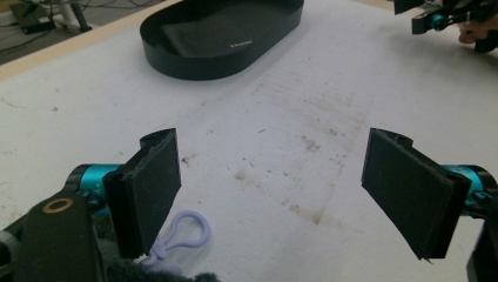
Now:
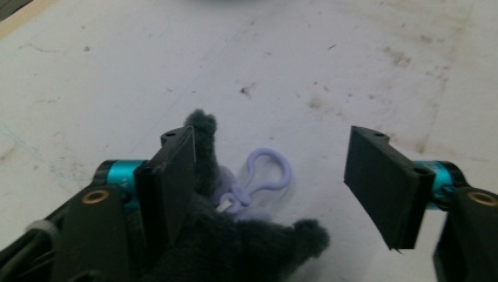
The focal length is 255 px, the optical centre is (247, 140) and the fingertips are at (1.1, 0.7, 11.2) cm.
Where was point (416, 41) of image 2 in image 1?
[325, 133]
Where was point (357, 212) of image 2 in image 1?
[260, 270]
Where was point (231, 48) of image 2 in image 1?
[182, 123]
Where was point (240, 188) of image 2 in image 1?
[159, 244]
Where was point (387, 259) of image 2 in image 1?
out of view
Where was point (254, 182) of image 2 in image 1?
[176, 239]
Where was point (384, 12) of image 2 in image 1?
[306, 108]
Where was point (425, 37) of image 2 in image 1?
[332, 130]
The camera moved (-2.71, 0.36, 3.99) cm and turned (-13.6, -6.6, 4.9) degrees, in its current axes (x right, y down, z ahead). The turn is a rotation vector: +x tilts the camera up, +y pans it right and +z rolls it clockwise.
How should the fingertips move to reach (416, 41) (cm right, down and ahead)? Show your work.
In image 1: (325, 133)
Lens distortion: small
Corrected for the turn = (325, 133) rotated by (13.6, 6.6, -4.9) degrees = (359, 60)
Disparity in x = 359 − 416 = -57 px
Pixels from centre = 359 − 247 = 112 px
Depth = (focal length × move right − pixels from centre × move ahead) ÷ disparity = (255 × (-2.71) − 112 × 3.99) ÷ (-57) = (-691.05 − 446.88) ÷ (-57) = -1137.93 ÷ (-57) = 20.0 cm
Right of the camera = (x − centre x) × depth ÷ focal length = (416 − 247) × 20.0 ÷ 255 = 13.3 cm
Down from the camera = (y − centre y) × depth ÷ focal length = (41 − 140) × 20.0 ÷ 255 = -7.8 cm
Offset = (right, down, depth) − fingertips = (13.3, -7.8, 20.0) − (1.1, 0.7, 11.2) = (12.2, -8.5, 8.8) cm
Is that point where the fingertips would close? no
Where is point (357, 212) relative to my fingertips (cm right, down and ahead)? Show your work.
In image 1: (260, 270)
Lens distortion: small
Corrected for the turn = (260, 270) rotated by (13.6, 6.6, -4.9) degrees = (295, 199)
Disparity in x = 295 − 357 = -62 px
Pixels from centre = 295 − 247 = 48 px
Depth = (focal length × move right − pixels from centre × move ahead) ÷ disparity = (255 × (-2.71) − 48 × 3.99) ÷ (-62) = (-691.05 − 191.52) ÷ (-62) = -882.57 ÷ (-62) = 14.2 cm
Right of the camera = (x − centre x) × depth ÷ focal length = (357 − 247) × 14.2 ÷ 255 = 6.1 cm
Down from the camera = (y − centre y) × depth ÷ focal length = (212 − 140) × 14.2 ÷ 255 = 4.0 cm
Offset = (right, down, depth) − fingertips = (6.1, 4.0, 14.2) − (1.1, 0.7, 11.2) = (5.0, 3.3, 3.0) cm
Is that point where the fingertips would close? no
